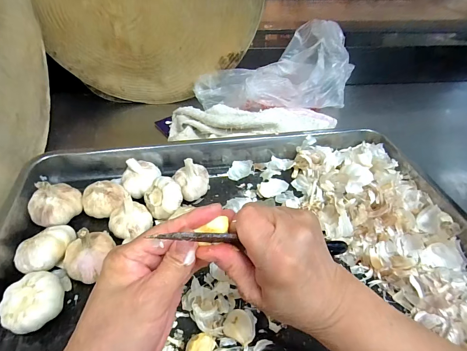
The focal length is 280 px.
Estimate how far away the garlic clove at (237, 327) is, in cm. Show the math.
Edge pixels: (242, 309), (242, 345)
Actual size ~ 3.9 cm
Apparent size = 345 - 309 = 36 px
Depth = focal length * actual size / apparent size = 280 * 3.9 / 36 = 30.3 cm
